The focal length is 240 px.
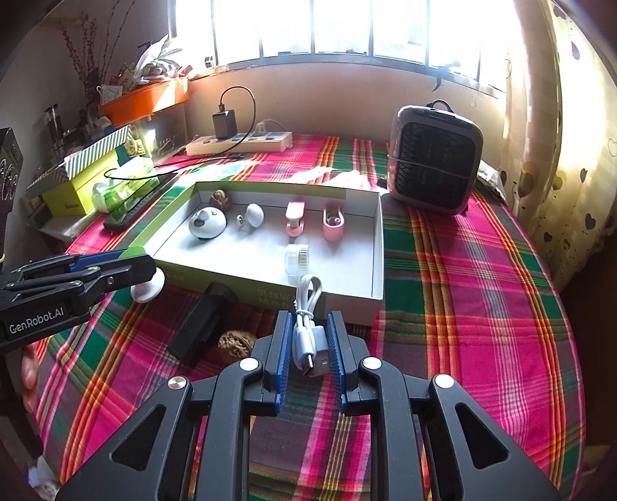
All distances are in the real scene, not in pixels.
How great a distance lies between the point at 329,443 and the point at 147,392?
0.451 ft

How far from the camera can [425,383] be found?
0.223 ft

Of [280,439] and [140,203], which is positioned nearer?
[280,439]

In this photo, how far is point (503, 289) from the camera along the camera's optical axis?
0.614 ft

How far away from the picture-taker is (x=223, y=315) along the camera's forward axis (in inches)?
6.58

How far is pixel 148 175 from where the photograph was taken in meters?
0.363

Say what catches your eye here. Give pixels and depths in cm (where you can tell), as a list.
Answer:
- small heater [436,170]: 23.7 cm
- small coiled white USB cable [307,328]
- black block [203,324]: 15.0 cm

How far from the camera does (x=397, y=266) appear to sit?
21.7 centimetres

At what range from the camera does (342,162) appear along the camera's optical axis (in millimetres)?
401

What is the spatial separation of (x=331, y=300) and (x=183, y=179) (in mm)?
376

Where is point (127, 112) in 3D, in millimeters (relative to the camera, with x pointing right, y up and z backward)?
(-447, 365, -378)

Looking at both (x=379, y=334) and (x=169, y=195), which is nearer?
(x=379, y=334)

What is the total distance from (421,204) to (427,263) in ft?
0.321

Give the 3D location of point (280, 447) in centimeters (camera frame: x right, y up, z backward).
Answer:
(-1.6, -11.7, -11.2)

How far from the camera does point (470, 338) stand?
15.6 cm

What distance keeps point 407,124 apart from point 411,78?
340mm

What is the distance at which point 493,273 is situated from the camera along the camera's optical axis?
20.4 centimetres

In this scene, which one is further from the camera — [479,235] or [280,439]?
[479,235]
